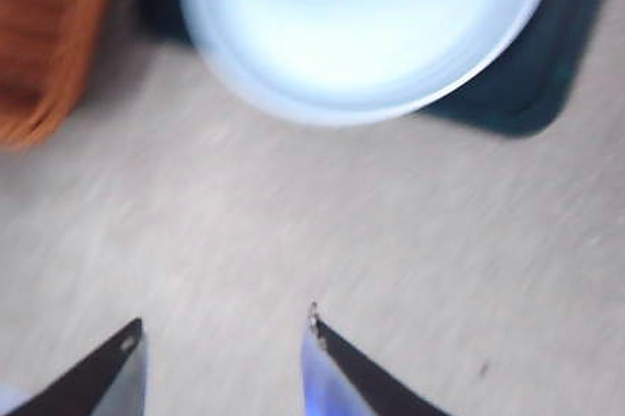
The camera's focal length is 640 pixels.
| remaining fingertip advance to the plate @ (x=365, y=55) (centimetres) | 28.0 |
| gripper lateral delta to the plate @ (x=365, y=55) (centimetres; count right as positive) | +8.1 |
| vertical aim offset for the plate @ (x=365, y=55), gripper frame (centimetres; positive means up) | +2.1 |
